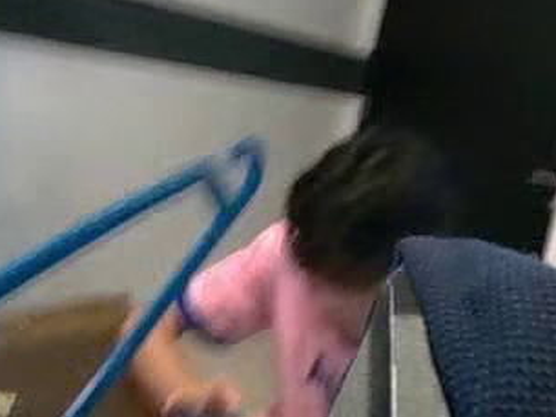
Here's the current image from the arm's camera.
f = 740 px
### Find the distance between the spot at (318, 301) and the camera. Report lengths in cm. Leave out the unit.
93.2

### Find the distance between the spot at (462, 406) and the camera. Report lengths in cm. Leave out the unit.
6.9

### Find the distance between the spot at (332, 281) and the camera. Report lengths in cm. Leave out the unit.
89.5

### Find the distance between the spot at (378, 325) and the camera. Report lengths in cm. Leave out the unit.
8.5

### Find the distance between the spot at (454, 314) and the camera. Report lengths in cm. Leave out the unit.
8.1

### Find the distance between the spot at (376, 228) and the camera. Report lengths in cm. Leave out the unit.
83.7

